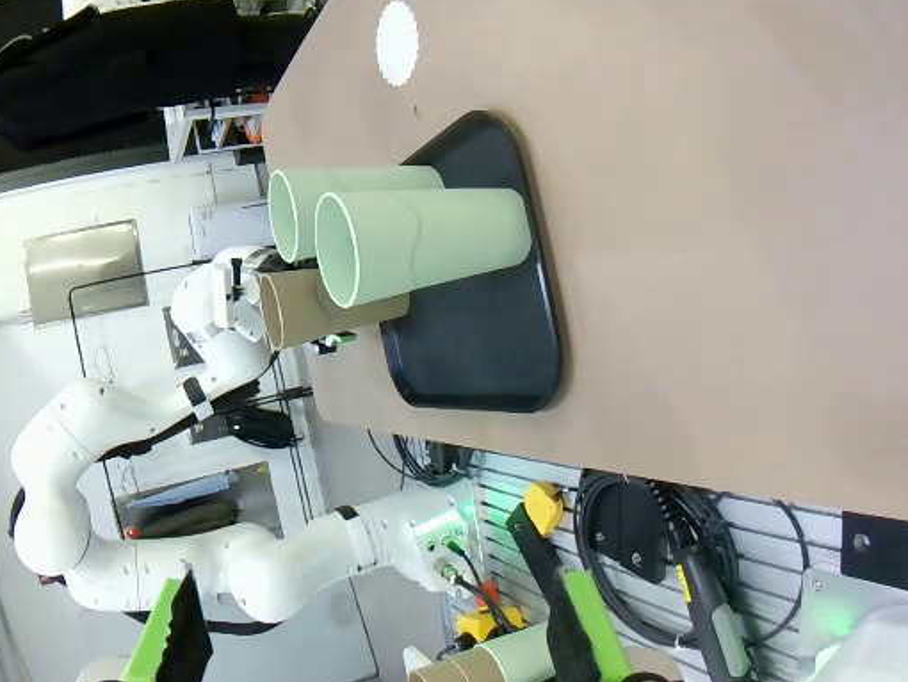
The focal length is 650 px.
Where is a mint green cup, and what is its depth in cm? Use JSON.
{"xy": [385, 241], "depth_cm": 43.8}
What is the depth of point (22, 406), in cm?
386.4
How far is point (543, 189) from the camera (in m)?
0.471
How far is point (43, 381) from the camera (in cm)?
391.8
